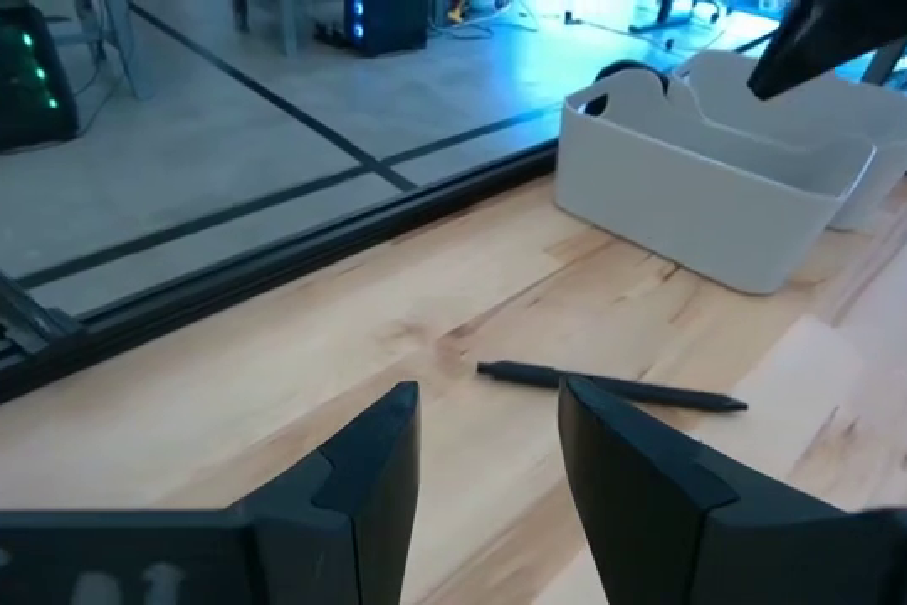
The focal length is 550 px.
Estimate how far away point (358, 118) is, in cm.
247.8
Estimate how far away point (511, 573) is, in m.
0.217
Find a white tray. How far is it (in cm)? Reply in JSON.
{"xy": [724, 199], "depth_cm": 34.1}
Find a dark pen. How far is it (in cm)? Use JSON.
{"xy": [529, 375], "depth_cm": 29.1}
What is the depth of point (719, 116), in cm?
56.1
